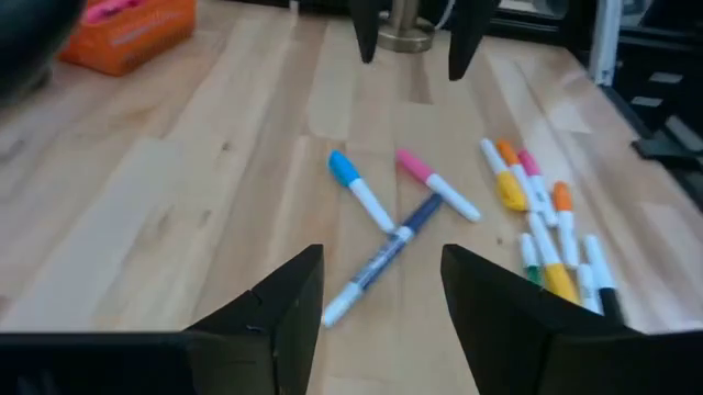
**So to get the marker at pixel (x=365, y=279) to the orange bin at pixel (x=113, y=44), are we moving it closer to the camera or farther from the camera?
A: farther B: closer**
A

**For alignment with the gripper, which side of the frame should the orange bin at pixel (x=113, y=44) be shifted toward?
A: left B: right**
B

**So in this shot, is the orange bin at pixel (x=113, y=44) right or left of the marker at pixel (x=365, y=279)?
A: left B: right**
A

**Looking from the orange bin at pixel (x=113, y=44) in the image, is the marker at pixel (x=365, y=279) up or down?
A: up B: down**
B

